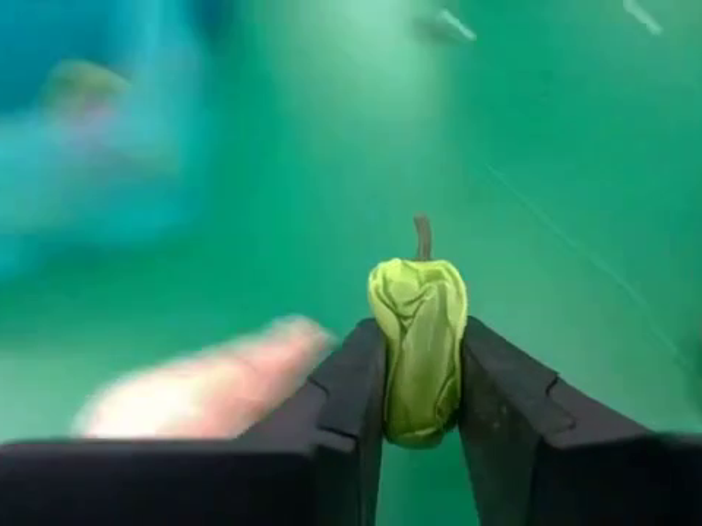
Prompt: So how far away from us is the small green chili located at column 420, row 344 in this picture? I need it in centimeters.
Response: About 9.0 cm

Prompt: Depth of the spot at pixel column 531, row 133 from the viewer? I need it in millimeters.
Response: About 183 mm

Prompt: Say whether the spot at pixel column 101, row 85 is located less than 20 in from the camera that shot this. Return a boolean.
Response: True

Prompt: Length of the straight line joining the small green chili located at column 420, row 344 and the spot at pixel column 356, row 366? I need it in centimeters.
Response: About 1.7 cm

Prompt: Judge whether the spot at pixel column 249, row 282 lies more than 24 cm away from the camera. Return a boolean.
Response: False

